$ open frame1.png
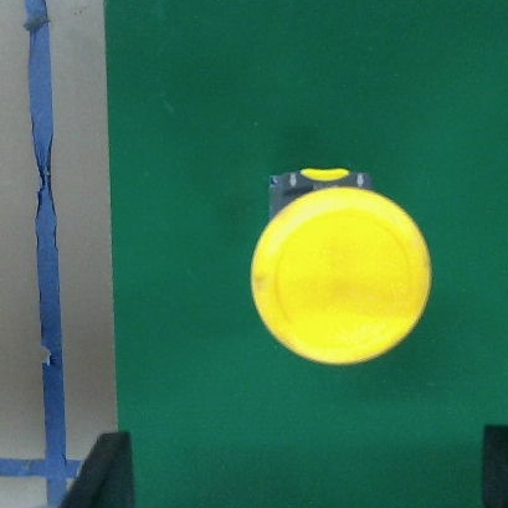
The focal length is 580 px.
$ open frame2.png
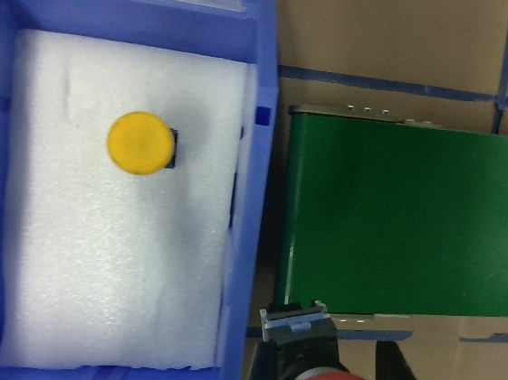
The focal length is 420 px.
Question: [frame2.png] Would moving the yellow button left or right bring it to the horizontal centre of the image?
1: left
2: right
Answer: 2: right

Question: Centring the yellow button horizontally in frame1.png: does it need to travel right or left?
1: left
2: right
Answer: 1: left

